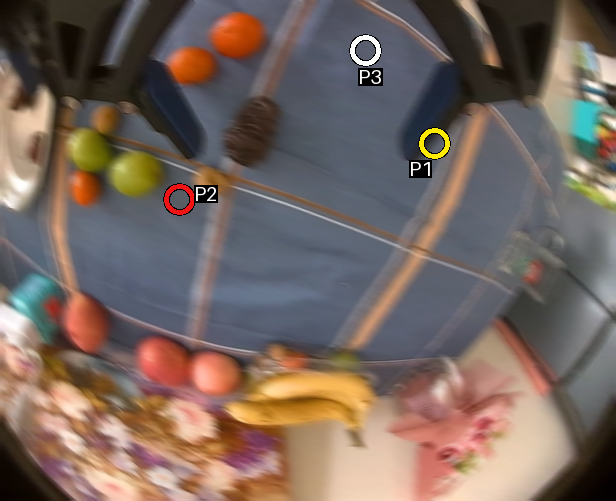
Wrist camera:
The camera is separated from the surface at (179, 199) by 19.3 centimetres.
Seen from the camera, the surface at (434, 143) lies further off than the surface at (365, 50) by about 4.7 centimetres.
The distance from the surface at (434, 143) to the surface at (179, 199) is 25.3 centimetres.
